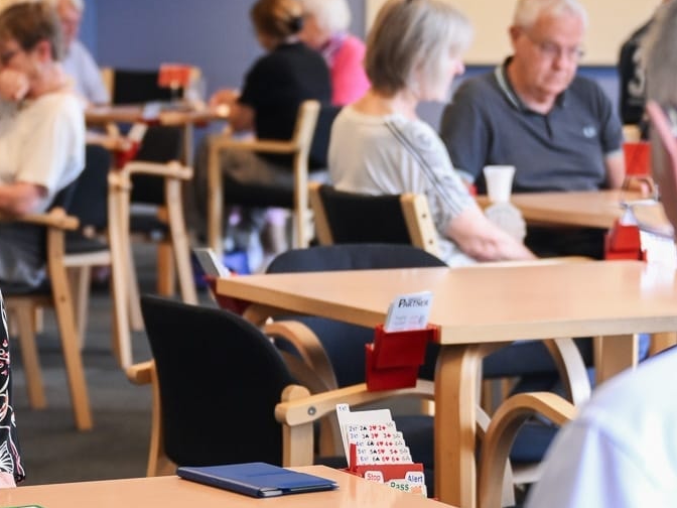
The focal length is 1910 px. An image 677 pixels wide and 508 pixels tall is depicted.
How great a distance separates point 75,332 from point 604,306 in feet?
10.3

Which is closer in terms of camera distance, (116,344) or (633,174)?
(633,174)

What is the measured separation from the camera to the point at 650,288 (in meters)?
3.77

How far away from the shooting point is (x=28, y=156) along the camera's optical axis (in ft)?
20.0

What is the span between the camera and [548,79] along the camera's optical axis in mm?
5948

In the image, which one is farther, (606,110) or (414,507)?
(606,110)

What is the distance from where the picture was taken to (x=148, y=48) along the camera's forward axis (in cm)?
1332

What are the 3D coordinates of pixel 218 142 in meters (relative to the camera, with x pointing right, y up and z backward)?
(-0.54, 0.50, -8.60)

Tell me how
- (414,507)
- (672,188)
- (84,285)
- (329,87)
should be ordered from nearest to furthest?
(672,188) < (414,507) < (84,285) < (329,87)

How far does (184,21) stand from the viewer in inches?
521

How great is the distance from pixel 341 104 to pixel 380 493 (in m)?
7.63

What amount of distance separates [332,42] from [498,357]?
591 cm

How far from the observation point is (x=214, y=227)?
858 centimetres

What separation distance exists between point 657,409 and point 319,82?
7.61m

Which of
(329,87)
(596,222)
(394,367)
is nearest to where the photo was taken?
(394,367)

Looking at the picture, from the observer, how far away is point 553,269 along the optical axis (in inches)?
163

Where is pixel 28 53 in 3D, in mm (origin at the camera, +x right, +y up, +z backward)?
(-1016, 659, -6242)

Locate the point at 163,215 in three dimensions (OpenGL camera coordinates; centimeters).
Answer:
(-74, 16, -804)

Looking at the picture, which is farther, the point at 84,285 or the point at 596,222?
the point at 84,285

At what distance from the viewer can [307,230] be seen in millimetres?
8522

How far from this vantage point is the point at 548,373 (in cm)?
459

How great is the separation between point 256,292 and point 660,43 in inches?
94.6

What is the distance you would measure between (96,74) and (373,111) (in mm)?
6356
